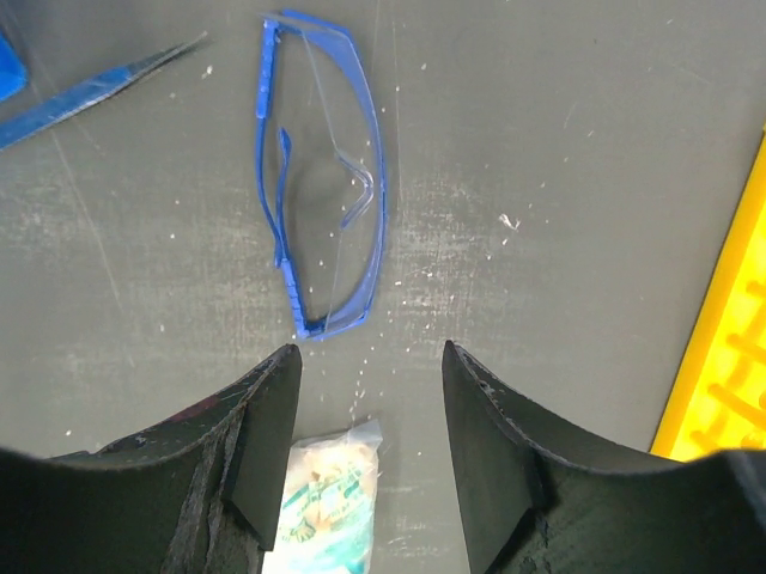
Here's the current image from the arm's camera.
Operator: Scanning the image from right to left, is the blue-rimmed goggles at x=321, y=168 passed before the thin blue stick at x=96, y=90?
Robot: yes
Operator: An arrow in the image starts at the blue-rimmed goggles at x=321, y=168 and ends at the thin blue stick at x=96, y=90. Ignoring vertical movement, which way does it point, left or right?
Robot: left
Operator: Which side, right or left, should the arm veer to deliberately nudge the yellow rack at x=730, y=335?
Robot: right
